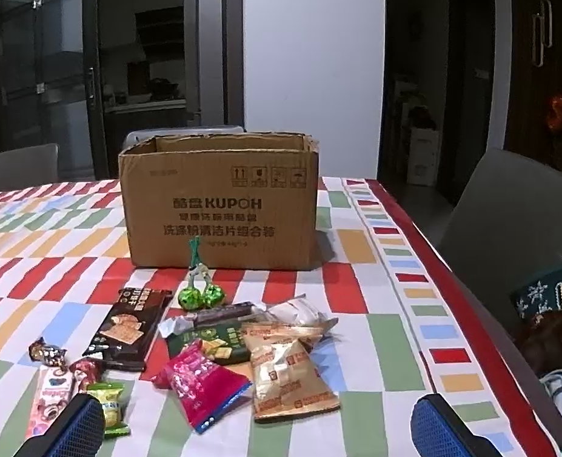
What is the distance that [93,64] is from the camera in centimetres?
154.6

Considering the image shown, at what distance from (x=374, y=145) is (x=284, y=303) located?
138.4 cm

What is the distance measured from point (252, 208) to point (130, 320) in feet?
0.601

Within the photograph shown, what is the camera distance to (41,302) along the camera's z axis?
0.380 m

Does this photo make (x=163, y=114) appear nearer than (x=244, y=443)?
No

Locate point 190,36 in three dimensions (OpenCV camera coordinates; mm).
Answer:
(-427, -978, 1659)

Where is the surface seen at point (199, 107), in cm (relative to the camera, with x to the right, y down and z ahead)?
(-40.2, -62.2, 180.0)

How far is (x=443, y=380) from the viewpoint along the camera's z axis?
0.287 metres

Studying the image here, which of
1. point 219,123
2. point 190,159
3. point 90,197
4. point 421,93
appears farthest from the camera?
point 421,93

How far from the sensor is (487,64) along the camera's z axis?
243.7cm

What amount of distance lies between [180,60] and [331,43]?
2.527m

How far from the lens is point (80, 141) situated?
1741 millimetres

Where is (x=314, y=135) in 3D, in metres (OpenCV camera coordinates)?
(0.146, -0.407, 1.594)

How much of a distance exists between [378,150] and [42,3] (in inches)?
73.73

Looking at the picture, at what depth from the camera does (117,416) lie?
0.232m

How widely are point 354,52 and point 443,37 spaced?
2.409 meters

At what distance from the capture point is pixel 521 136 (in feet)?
7.185

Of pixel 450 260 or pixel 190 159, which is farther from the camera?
pixel 450 260

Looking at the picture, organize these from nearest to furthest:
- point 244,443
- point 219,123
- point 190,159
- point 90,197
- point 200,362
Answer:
point 244,443, point 200,362, point 190,159, point 90,197, point 219,123

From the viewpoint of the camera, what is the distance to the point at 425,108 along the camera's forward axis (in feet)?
11.322

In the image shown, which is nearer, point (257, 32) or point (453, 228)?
point (453, 228)

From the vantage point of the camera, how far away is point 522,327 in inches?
22.28

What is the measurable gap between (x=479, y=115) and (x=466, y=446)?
3.199m
